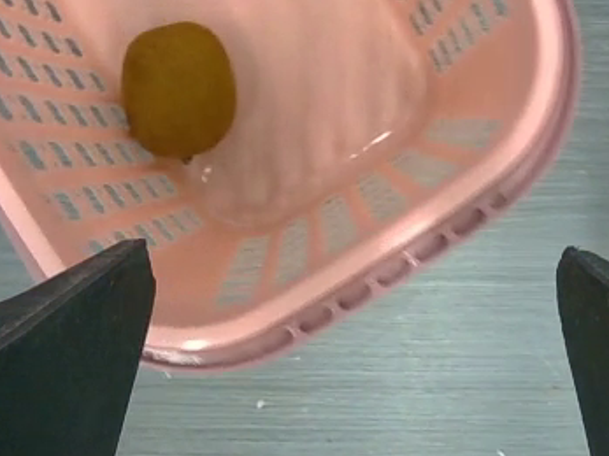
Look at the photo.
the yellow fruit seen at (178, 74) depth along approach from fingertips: 17.2 cm
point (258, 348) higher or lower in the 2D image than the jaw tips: lower
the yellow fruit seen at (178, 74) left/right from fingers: 9.0 cm to the left
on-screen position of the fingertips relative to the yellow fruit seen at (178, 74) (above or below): below
